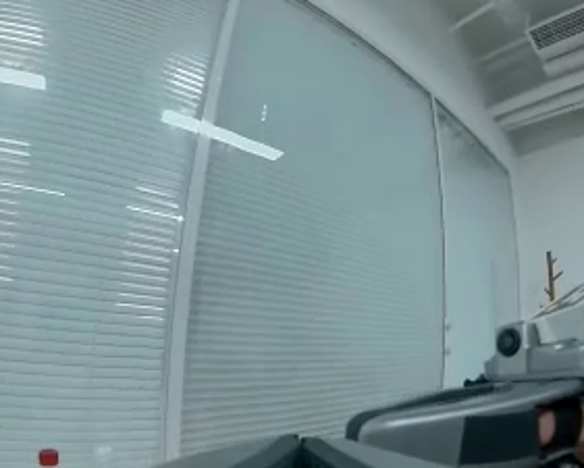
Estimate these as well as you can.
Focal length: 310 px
Comparing the spot at (373, 213) with the spot at (69, 38), the nearer to the camera is the spot at (69, 38).
From the viewpoint of this photo, the spot at (198, 387) is 67.1cm away.
From where the picture was taken, the spot at (503, 123) is about 222.9cm away.
The camera is separated from the spot at (71, 377) by 53.6cm.
The vector from the spot at (198, 387) to the spot at (373, 206) has a length of 84.8cm.
The spot at (373, 206) sits 114.7cm from the camera.
The spot at (71, 377) lies at a distance from the spot at (329, 383) of about 69.5cm.
As the crow flies, the spot at (503, 123) to the spot at (373, 213) is 196.5cm.
